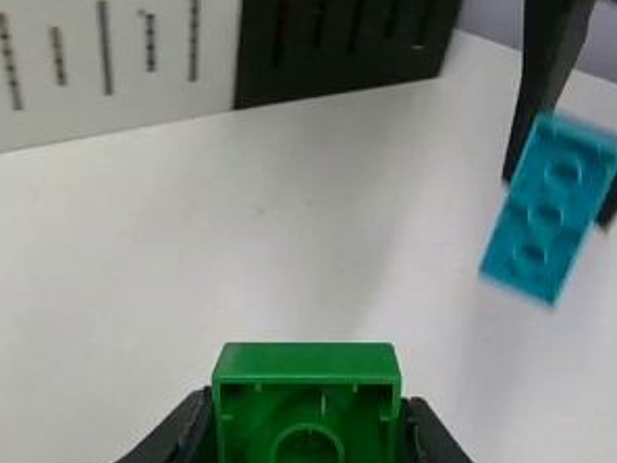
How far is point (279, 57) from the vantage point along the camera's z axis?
62.8 centimetres

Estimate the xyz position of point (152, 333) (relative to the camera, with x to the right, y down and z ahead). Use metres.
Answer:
(-0.097, 0.064, 0.510)

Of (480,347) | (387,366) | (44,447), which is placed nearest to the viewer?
(387,366)

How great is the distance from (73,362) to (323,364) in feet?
1.262

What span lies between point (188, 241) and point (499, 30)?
0.415m

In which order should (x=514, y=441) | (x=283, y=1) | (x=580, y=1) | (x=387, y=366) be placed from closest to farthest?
(x=387, y=366) → (x=580, y=1) → (x=514, y=441) → (x=283, y=1)

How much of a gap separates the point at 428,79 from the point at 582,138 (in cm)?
45.2

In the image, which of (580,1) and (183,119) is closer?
(580,1)

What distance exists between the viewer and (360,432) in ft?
0.449

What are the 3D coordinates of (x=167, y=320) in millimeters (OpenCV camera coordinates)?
(-89, 57, 518)

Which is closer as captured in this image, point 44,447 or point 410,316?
point 44,447

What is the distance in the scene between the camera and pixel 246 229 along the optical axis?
1.889 ft

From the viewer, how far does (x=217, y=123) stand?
64.1 cm

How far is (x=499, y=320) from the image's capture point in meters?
0.554

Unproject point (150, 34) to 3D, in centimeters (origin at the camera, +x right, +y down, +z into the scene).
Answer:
(-10.6, -13.2, 56.8)

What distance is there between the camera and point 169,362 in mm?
498

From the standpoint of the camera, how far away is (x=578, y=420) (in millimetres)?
511

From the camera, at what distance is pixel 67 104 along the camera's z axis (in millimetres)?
583

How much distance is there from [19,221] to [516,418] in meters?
0.351

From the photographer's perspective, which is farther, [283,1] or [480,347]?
[283,1]

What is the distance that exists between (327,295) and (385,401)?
16.20 inches

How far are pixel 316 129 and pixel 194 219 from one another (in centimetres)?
13.6

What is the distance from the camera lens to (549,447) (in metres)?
0.494
